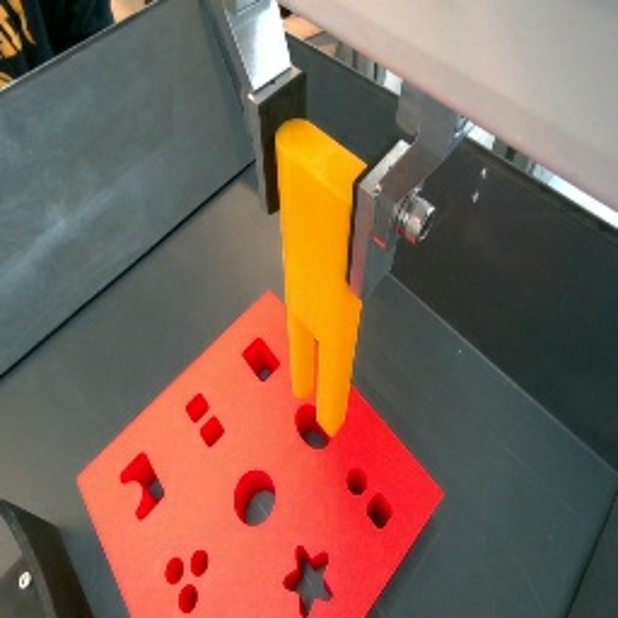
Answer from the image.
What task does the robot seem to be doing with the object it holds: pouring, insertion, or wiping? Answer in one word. Insertion
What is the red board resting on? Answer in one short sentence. The red board is on a dark grey surface.
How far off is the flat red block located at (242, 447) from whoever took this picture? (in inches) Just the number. 13.3
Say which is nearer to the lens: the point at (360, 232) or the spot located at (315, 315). point at (360, 232)
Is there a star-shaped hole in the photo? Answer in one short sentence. Yes, there is a star-shaped hole.
